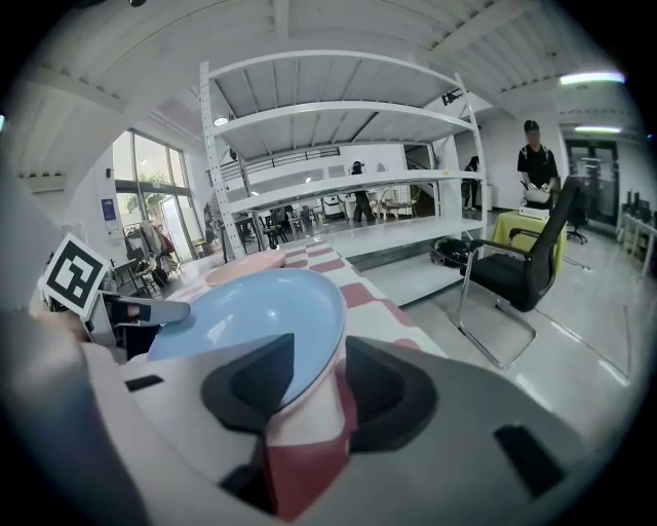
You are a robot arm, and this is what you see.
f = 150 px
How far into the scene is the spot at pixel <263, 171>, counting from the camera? Roughly 550.2 centimetres.
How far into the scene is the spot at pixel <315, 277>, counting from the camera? Roughly 19.3 centimetres.
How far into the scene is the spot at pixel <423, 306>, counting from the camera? Roughly 112.6 centimetres.
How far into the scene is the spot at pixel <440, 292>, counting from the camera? Roughly 122.3 centimetres.
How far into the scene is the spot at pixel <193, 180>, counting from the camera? Roughly 441.9 centimetres.
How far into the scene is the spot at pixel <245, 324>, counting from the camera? Roughly 17.9 centimetres.
